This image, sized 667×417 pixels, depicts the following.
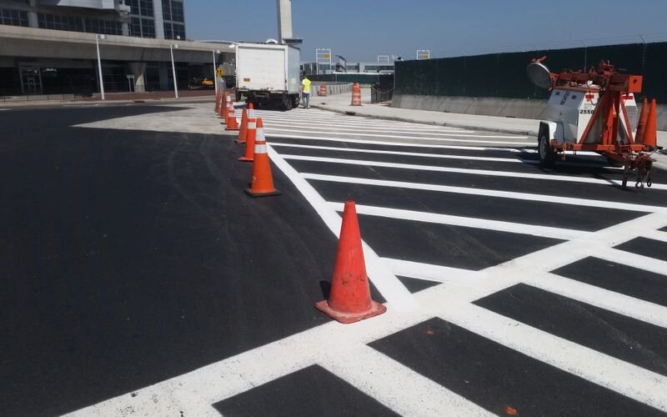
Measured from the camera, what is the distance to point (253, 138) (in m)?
11.6

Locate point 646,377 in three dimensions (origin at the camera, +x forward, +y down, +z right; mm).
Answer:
(3689, 1093, 2027)

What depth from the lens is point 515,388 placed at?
140 inches

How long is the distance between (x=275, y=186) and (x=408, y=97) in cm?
2014

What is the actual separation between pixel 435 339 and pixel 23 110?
31.6 metres

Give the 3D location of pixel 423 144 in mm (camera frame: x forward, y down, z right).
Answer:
(14570, -1631, 2313)

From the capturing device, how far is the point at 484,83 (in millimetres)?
22906

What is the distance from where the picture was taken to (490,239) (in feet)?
21.4

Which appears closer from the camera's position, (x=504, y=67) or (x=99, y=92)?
(x=504, y=67)

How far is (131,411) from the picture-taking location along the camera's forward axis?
10.7 ft

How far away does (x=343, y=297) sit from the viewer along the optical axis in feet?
14.9

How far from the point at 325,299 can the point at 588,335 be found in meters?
2.05

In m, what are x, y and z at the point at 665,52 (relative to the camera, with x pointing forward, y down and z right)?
(15.95, -4.35, 9.30)

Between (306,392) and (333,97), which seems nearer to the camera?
(306,392)

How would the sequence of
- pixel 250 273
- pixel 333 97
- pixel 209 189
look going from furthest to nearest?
pixel 333 97 > pixel 209 189 > pixel 250 273

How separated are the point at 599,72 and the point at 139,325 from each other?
9.43 m

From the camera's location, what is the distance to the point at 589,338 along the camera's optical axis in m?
4.21

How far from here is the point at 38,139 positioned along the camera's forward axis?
588 inches

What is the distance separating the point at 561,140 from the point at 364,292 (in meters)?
7.60

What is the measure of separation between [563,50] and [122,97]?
147ft

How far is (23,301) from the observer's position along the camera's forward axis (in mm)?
4699

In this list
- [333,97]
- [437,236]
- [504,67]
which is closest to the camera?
[437,236]

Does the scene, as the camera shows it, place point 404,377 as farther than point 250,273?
No
